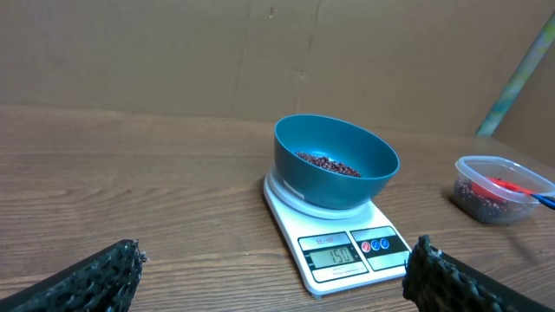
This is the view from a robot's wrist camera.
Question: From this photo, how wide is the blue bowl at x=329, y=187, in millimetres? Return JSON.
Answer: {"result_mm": 140}

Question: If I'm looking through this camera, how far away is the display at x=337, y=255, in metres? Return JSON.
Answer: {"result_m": 0.318}

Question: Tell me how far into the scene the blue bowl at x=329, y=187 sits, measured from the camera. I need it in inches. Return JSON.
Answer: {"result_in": 12.4}

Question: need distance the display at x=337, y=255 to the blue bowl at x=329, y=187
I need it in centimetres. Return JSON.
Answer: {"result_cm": 7.7}

